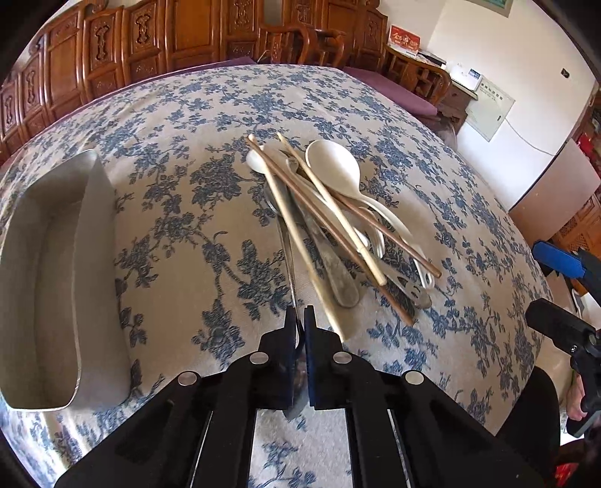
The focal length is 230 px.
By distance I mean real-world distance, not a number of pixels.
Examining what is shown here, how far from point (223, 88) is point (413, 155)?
1.142 feet

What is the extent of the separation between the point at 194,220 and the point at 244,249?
0.170 feet

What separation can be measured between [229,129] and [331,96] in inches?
9.30

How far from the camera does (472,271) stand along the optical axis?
0.193 meters

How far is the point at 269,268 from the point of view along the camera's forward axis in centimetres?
16.0

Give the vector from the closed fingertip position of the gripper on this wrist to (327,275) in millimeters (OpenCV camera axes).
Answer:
(20, -20, 33)

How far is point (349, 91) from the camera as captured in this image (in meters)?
0.400

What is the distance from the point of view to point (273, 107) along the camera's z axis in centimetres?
29.2

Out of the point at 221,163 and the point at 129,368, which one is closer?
the point at 129,368

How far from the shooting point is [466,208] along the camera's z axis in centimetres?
25.1

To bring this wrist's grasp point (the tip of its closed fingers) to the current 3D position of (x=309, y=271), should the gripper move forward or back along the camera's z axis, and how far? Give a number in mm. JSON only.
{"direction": "forward", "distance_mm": 31}

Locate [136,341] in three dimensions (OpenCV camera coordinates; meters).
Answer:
(-0.107, 0.057, 0.116)

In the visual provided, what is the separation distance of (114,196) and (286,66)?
0.542 meters

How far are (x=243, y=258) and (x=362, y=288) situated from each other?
8.8 centimetres

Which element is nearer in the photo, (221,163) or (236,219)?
(236,219)

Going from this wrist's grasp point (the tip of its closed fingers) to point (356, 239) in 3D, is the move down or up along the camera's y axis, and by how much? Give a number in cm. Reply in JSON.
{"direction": "up", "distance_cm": 4.6}

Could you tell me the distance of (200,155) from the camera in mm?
212

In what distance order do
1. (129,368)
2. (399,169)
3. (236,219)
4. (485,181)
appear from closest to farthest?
(129,368) → (236,219) → (399,169) → (485,181)

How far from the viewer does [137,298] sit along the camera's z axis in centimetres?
13.0

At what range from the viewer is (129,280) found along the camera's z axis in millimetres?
135

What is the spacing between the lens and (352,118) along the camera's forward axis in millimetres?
311

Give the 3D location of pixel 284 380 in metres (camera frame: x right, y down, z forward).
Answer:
(-0.005, 0.042, 0.070)

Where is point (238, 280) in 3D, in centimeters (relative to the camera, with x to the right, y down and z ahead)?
(-4.2, 1.7, 15.2)

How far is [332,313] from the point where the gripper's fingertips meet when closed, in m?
0.028

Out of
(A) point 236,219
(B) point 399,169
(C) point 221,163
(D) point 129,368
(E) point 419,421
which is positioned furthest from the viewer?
(B) point 399,169

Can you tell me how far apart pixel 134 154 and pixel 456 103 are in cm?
172.7

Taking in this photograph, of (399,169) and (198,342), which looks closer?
(198,342)
